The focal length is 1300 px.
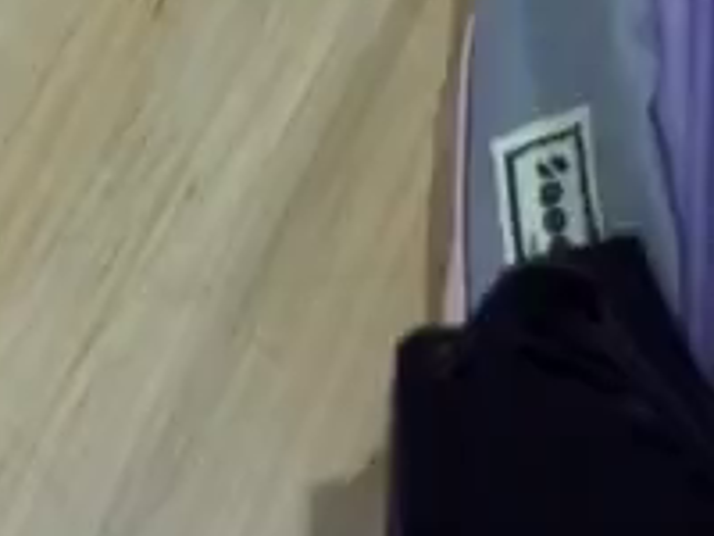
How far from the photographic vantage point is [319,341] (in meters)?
0.271

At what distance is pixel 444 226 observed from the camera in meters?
0.282

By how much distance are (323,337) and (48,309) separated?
0.187 feet

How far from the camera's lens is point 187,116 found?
11.31 inches

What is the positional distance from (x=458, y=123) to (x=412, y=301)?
44 millimetres

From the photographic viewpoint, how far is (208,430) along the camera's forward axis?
26.3cm

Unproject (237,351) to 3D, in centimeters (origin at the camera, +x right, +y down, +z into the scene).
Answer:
(-2.4, 1.7, 26.9)

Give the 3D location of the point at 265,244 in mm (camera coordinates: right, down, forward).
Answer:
(-19, -5, 278)

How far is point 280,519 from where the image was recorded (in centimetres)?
25.7

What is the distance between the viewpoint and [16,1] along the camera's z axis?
0.970 ft

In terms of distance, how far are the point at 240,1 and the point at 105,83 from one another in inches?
1.46

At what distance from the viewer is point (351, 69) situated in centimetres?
29.4

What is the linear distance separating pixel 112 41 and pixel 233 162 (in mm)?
42

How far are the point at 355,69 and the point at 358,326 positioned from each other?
6.2cm

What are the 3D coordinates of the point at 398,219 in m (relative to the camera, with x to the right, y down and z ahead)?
(0.009, -0.011, 0.281)

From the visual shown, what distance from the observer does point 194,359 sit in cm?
26.8

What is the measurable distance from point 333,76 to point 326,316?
0.188 ft

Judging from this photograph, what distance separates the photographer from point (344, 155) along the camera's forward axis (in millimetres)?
286
